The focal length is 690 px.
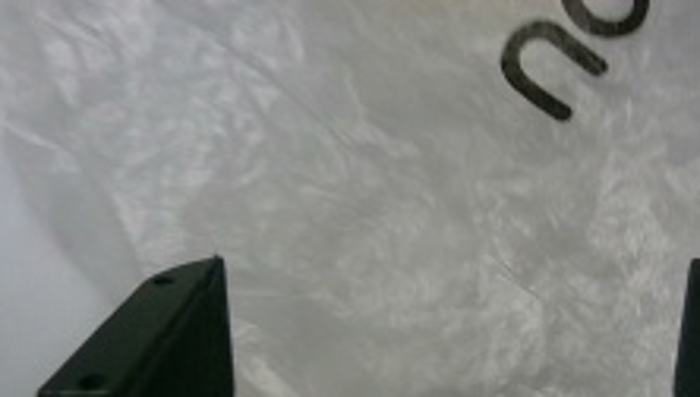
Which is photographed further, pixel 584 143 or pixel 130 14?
pixel 130 14

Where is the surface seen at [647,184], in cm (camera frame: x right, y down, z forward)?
(8.5, -0.4, 19.0)

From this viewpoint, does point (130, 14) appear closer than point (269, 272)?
No

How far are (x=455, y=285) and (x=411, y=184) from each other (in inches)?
1.37

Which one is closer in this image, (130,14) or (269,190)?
(269,190)

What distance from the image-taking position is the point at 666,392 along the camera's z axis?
162mm

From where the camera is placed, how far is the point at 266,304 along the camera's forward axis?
19.2 centimetres

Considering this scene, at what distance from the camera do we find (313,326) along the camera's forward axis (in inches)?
7.38

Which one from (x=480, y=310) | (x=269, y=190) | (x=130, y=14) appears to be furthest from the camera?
(x=130, y=14)

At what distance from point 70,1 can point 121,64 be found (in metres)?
0.039

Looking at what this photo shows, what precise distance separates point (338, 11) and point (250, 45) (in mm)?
32

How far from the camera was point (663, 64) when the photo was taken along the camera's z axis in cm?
20.8

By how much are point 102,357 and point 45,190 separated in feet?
0.546

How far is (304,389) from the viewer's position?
17.9 centimetres

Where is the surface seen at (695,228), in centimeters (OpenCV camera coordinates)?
(9.5, 0.8, 18.2)

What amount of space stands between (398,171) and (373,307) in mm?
44

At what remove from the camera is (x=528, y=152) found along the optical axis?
0.203 metres

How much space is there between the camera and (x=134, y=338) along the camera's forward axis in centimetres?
7.9

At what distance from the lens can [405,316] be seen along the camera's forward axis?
0.605 feet

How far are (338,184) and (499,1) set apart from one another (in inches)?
3.33

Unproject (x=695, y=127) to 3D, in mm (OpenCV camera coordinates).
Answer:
(102, -21, 197)

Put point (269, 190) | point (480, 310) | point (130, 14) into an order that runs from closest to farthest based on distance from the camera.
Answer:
1. point (480, 310)
2. point (269, 190)
3. point (130, 14)

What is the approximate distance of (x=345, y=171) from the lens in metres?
0.210
